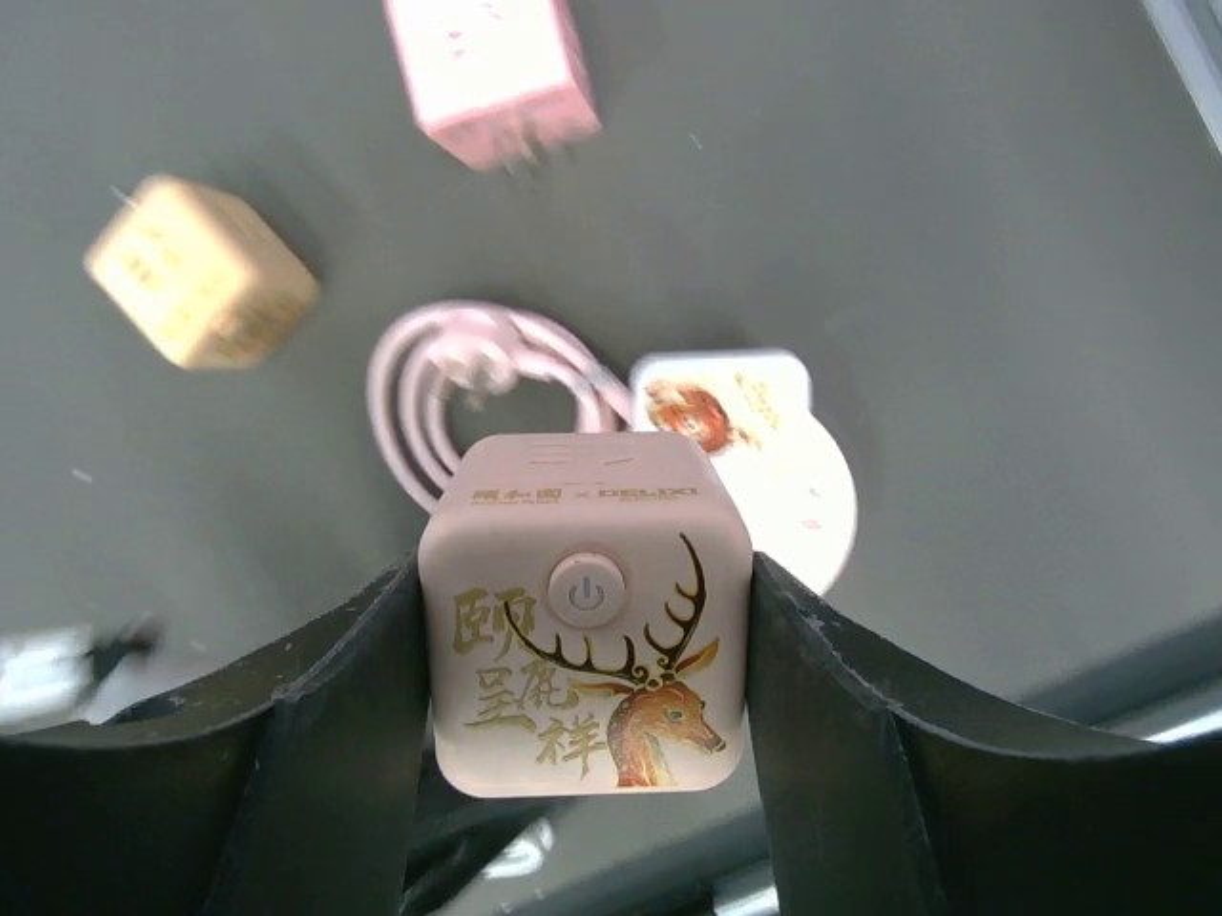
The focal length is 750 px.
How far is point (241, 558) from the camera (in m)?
0.38
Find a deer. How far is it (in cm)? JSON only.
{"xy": [659, 710], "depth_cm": 12.7}
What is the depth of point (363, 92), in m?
0.33
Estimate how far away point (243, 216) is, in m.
0.32
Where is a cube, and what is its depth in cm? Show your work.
Position in the image: (188, 262)
Endpoints: (140, 328), (260, 219)
Apparent size = sqrt((260 - 140)**2 + (328 - 219)**2) = 162 px
True size ~ 7.0 cm
Depth = focal length * true size / apparent size = 750 * 7.0 / 162 = 32.4 cm
